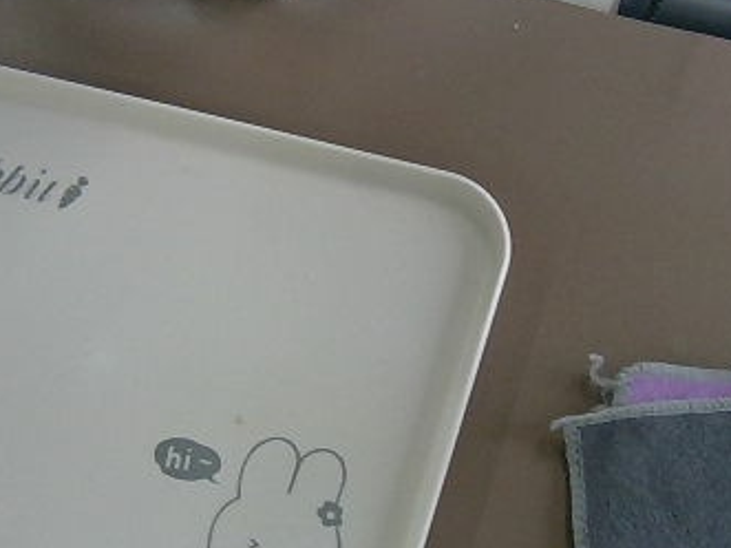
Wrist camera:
far object the point at (663, 3) vs the point at (429, 257): The point at (663, 3)
the point at (140, 32) vs the point at (599, 456) farther: The point at (140, 32)
the point at (535, 471) depth from viewpoint: 391 mm
measured depth of the point at (186, 529): 407 mm
estimated 3D distance, the point at (663, 3) to the point at (186, 529): 344 mm
estimated depth of the point at (681, 272): 404 mm
direct distance the point at (140, 32)–the point at (681, 272): 265 mm
